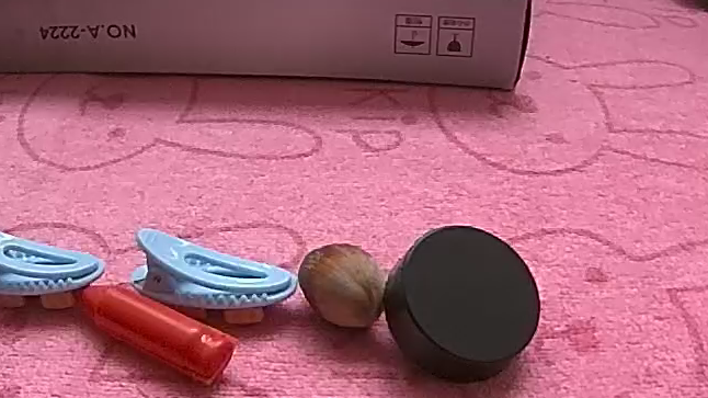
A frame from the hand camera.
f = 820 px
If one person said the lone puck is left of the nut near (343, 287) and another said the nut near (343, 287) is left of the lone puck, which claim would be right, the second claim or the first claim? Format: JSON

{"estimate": "the second claim"}

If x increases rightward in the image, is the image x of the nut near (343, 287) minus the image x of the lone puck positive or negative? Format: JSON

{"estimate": "negative"}

